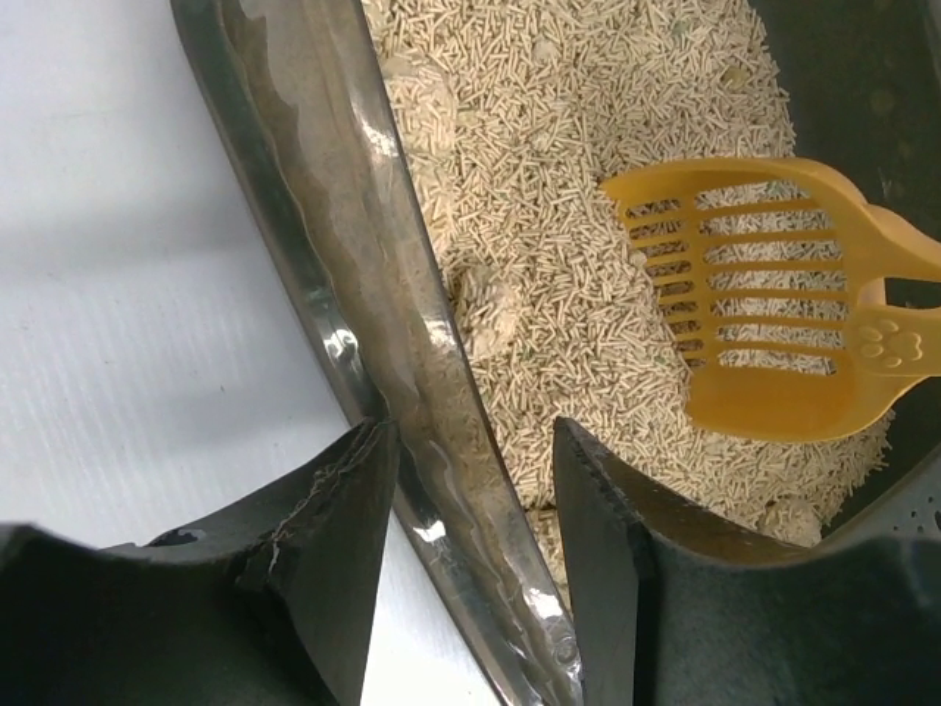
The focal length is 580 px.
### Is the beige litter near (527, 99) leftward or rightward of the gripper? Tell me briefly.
right

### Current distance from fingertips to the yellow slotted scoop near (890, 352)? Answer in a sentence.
The gap is 13 cm.

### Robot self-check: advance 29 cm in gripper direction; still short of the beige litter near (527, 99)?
No.

